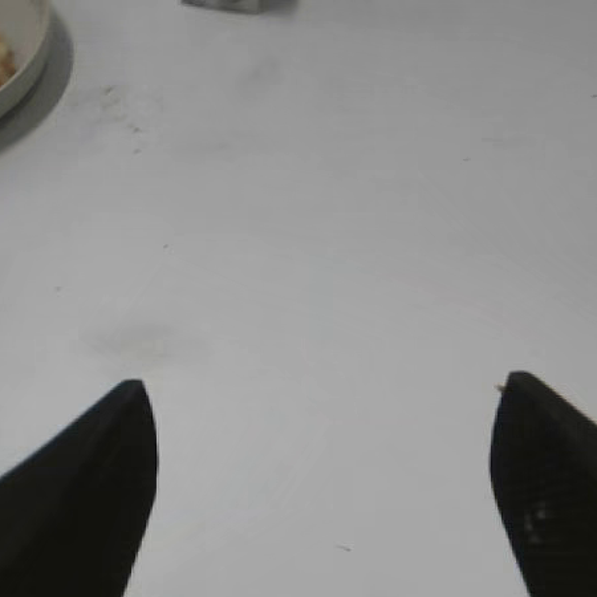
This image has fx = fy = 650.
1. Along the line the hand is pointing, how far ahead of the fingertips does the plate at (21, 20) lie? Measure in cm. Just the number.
37
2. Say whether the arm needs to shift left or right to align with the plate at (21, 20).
left
